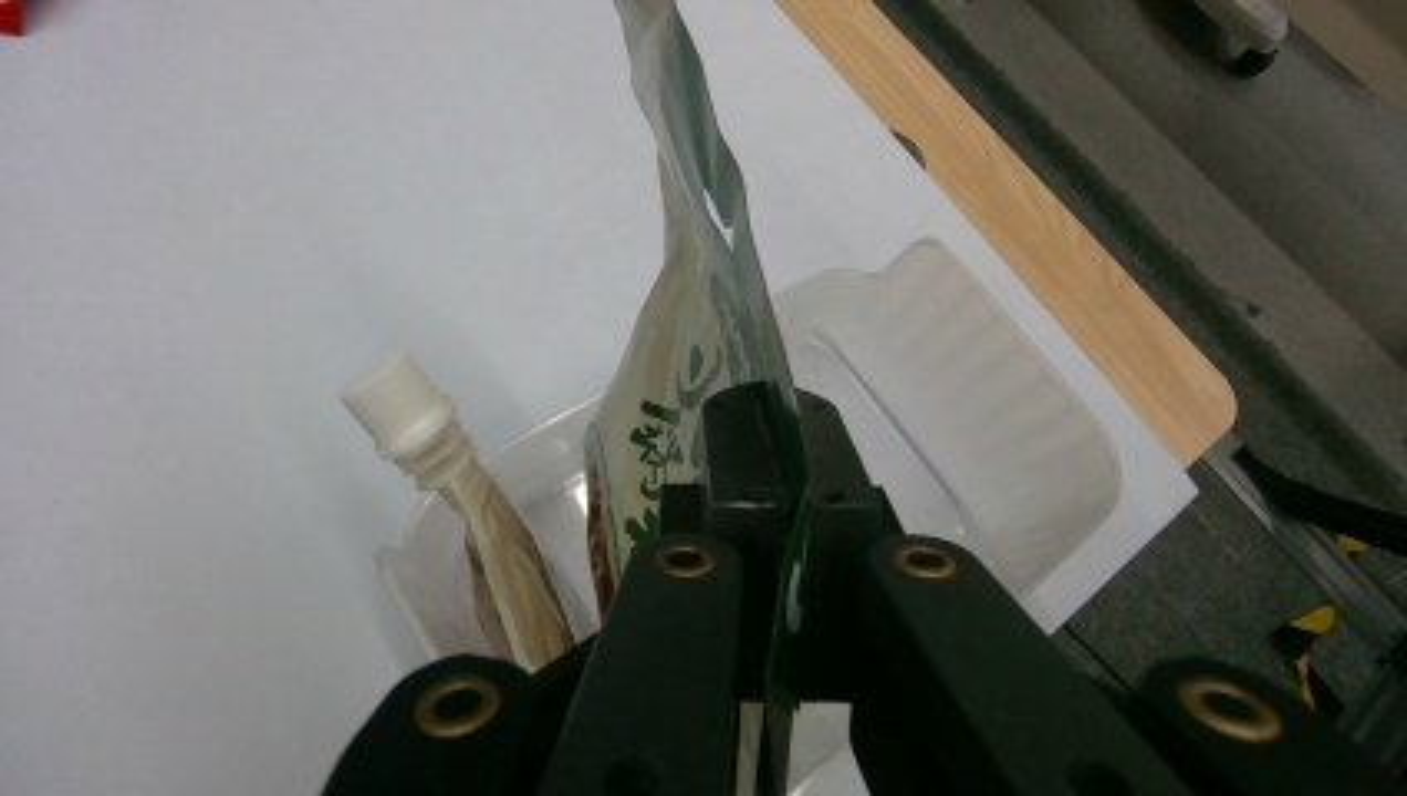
Does the ribbed white cap have a width larger than 0.031 m? True or false?
False
Distance of the ribbed white cap from the lens, in meters? No need to be exact.
0.15 m
